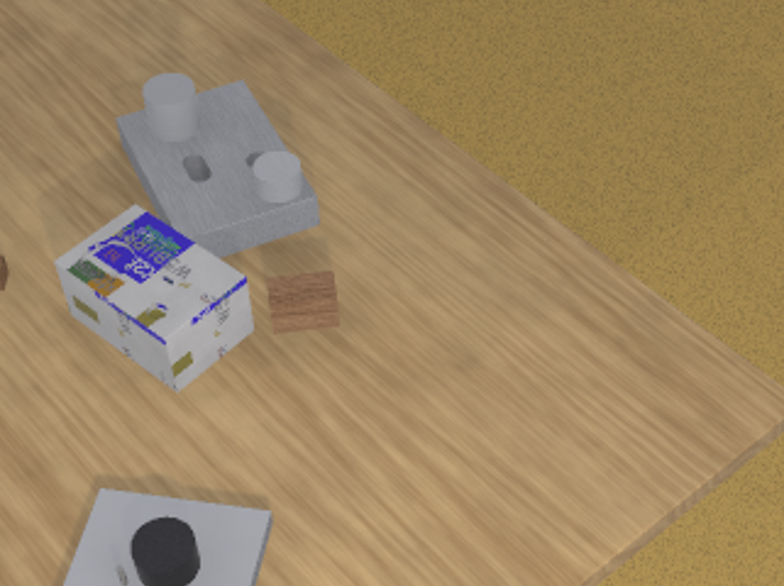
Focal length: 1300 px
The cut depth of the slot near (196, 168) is 0.028 m.
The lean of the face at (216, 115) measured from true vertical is 90°.
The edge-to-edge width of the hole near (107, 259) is 0.047 m.
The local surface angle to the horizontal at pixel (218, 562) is 0°.
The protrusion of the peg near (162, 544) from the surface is 0.029 m.
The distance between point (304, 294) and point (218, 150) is 0.215 m.
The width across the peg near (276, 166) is 0.045 m.
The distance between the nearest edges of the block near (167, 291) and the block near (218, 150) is 0.012 m.
